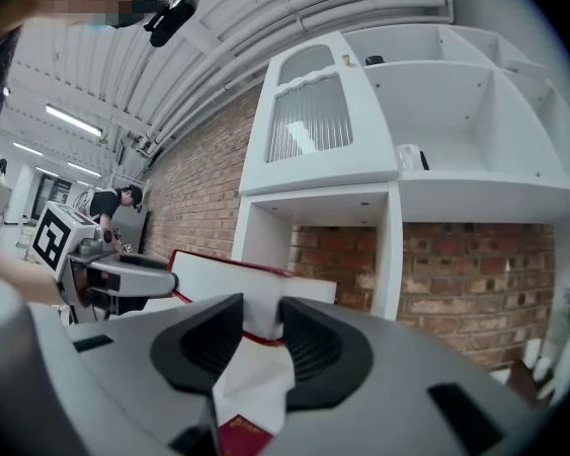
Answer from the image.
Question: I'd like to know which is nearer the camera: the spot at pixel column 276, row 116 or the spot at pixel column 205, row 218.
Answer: The spot at pixel column 276, row 116.

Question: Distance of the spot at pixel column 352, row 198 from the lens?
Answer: 9.2 in.

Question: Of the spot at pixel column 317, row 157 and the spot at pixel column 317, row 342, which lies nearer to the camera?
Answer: The spot at pixel column 317, row 342.

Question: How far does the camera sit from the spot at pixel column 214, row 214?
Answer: 33.3 in.

